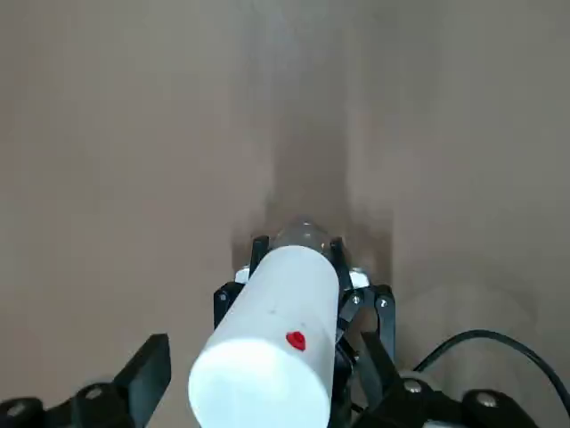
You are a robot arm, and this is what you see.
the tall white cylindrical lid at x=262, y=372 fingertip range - 0.9 inches.
